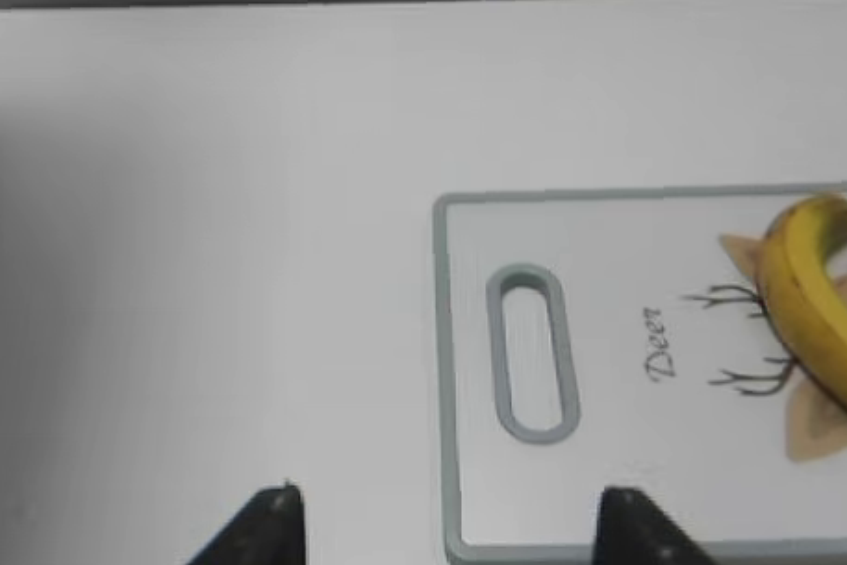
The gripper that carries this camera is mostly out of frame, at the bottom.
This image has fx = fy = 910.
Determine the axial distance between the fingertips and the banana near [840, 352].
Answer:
11.7 in
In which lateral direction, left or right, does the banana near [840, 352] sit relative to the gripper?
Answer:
Right
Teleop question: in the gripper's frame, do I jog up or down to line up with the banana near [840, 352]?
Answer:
Down
